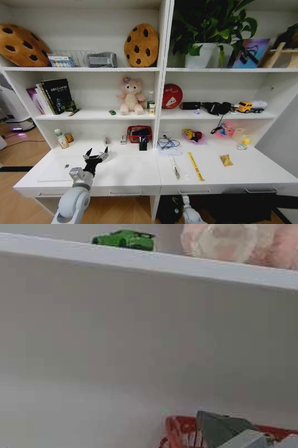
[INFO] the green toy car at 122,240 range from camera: 0.483 meters
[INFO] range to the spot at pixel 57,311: 0.670 meters
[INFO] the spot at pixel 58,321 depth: 0.672 meters
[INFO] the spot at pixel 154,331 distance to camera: 0.698 meters
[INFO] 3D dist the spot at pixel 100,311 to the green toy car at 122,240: 0.213 meters
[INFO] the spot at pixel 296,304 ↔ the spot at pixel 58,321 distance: 0.368 meters
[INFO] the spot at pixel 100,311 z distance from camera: 0.680 meters
